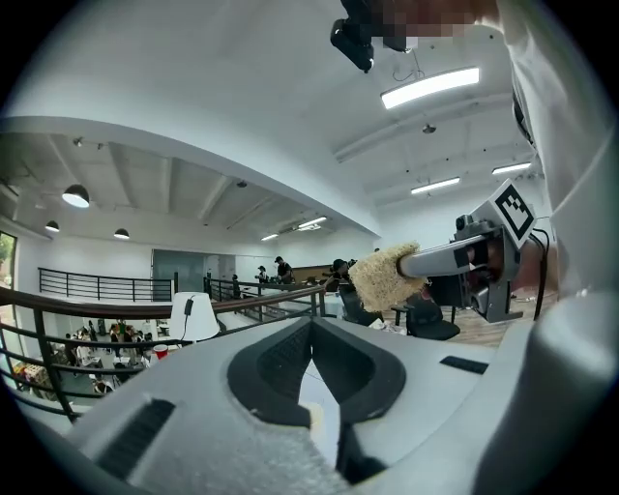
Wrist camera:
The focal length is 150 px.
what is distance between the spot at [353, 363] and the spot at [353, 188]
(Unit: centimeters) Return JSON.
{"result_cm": 278.8}

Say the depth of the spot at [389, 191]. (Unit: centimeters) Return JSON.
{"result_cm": 291.0}

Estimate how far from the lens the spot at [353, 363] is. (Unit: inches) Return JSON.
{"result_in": 2.5}

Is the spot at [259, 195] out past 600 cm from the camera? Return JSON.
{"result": false}

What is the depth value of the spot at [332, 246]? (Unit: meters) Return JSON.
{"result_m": 4.089}

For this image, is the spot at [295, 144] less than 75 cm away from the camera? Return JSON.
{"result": false}

